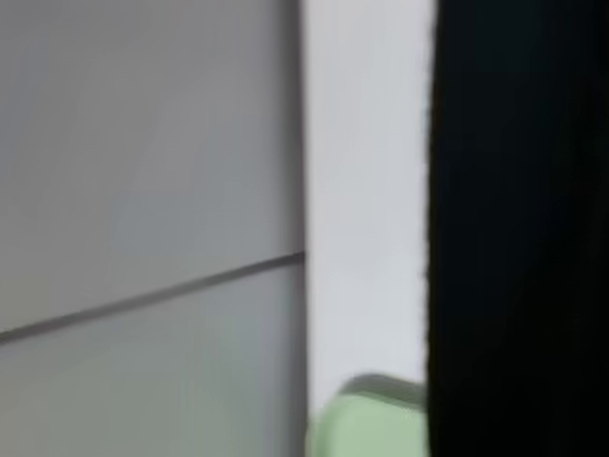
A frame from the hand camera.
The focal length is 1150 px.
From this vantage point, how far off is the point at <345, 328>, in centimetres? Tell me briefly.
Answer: The point at <345, 328> appears at a camera distance of 56.8 cm.
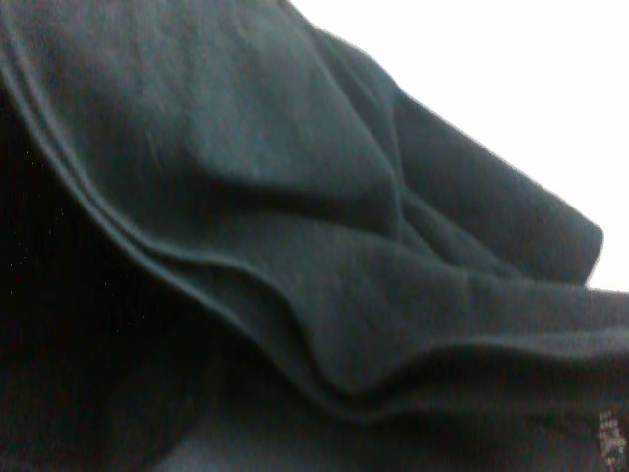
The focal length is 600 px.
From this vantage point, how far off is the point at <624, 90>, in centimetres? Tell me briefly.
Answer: The point at <624, 90> appears at a camera distance of 20.3 cm.
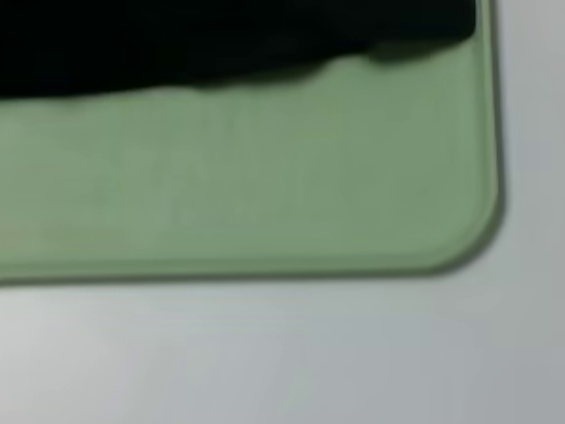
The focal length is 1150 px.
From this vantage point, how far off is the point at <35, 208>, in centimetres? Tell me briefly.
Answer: The point at <35, 208> appears at a camera distance of 46.6 cm.
